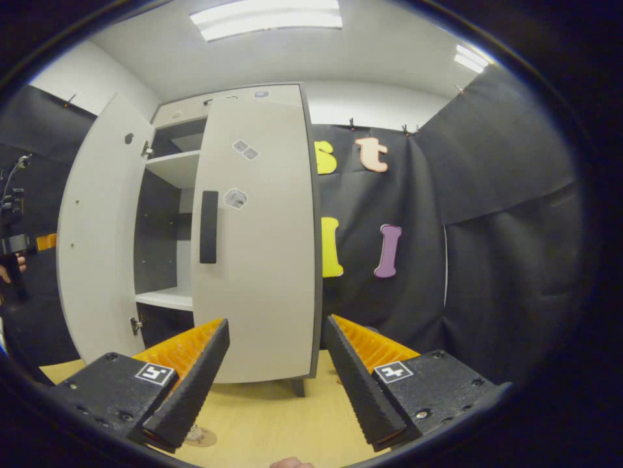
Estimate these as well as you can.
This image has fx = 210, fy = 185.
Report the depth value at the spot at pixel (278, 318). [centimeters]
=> 41 cm
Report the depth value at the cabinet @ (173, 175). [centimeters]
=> 54 cm
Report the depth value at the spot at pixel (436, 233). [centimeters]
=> 95 cm
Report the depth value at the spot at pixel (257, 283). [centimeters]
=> 40 cm
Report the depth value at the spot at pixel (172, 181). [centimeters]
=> 59 cm
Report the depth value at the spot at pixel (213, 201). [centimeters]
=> 37 cm
